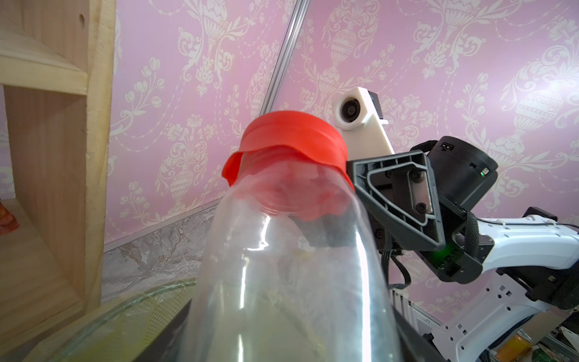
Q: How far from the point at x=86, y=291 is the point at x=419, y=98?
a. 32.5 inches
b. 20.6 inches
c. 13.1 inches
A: a
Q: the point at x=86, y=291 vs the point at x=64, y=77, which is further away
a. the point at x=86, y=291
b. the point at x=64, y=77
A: a
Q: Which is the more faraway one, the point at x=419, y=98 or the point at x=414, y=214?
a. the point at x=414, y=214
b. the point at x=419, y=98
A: b
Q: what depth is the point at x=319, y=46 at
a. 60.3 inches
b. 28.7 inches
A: b
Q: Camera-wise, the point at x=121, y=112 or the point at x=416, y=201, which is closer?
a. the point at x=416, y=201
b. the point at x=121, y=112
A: a
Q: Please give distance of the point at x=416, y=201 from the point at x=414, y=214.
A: 0.4 inches.
